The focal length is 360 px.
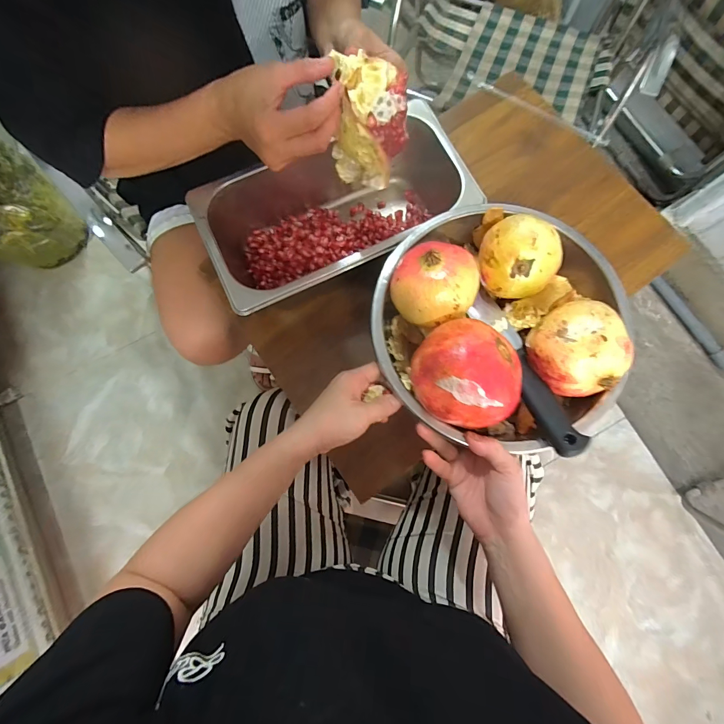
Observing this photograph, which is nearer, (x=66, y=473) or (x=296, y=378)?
(x=296, y=378)

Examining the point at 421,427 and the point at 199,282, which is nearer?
the point at 421,427

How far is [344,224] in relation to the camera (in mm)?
517

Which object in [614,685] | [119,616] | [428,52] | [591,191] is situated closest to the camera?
[119,616]

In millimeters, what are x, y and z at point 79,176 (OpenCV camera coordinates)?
(-334, -219, 422)

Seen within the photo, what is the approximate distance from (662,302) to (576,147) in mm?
682

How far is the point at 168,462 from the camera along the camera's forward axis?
93.4 cm

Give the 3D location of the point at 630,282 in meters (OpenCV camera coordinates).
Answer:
(0.381, -0.112, 0.506)

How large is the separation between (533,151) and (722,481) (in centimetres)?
94.1

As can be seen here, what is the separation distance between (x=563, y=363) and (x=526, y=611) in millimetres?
222

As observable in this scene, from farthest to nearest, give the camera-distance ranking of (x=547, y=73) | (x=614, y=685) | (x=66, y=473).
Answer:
1. (x=66, y=473)
2. (x=547, y=73)
3. (x=614, y=685)

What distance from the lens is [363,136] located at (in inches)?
12.47

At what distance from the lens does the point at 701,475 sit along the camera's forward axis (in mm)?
885

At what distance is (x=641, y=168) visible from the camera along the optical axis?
1.046 meters

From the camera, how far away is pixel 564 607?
0.310 m

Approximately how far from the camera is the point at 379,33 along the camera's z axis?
721mm

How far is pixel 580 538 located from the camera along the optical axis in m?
0.847

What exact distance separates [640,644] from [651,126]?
1309 mm

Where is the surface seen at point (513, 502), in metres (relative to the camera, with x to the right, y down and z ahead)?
(0.136, 0.126, 0.321)

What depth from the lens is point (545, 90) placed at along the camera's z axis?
2.594 ft

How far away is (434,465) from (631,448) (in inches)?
32.85

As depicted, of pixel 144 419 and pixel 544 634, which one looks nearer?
pixel 544 634

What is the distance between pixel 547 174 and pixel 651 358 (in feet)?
2.102
